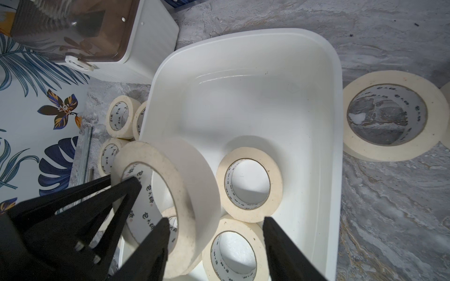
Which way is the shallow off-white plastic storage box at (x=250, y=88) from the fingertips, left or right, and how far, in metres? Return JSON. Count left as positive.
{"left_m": -0.067}
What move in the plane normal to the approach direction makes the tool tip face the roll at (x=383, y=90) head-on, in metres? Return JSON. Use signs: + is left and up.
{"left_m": -0.245, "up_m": 0.042}
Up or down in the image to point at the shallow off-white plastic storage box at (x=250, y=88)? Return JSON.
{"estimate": "up"}
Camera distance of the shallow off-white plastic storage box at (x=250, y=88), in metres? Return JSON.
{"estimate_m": 0.334}
